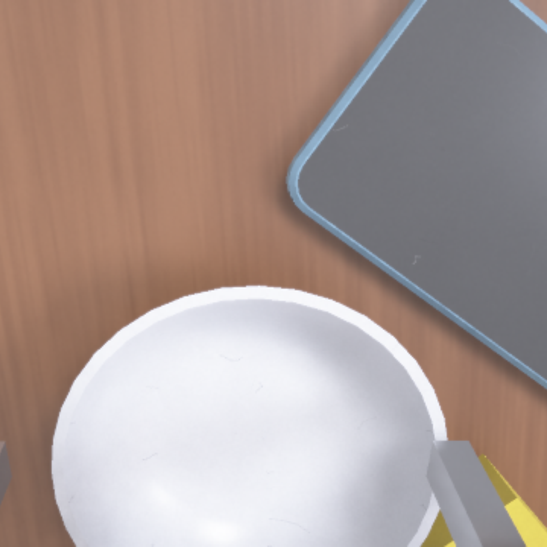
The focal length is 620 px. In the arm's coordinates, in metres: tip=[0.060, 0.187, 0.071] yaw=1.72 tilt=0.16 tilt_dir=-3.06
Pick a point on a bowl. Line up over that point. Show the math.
Bowl: at (248, 429)
Where the gripper would land: (216, 410)
Error right in the image ≈ 0.009 m
Error up in the image ≈ -0.006 m
Image right, in the arm's axes = (cos(yaw), sin(yaw)) = (cos(1.72), sin(1.72)) = (-0.149, 0.989)
Image up, in the arm's axes = (-sin(yaw), cos(yaw)) = (-0.989, -0.149)
Move = error right · image right + error up · image up = 0.009 · (-0.149, 0.989) + (-0.006) · (-0.989, -0.149) = (0.005, 0.010) m
Goal = tip + move = (0.060, 0.187) + (0.005, 0.010) = (0.065, 0.197) m
Length of the move = √(0.005² + 0.010²) = 0.011 m
Lined up to begin with (within 0.02 m)? 0.011 < 0.02, so yes
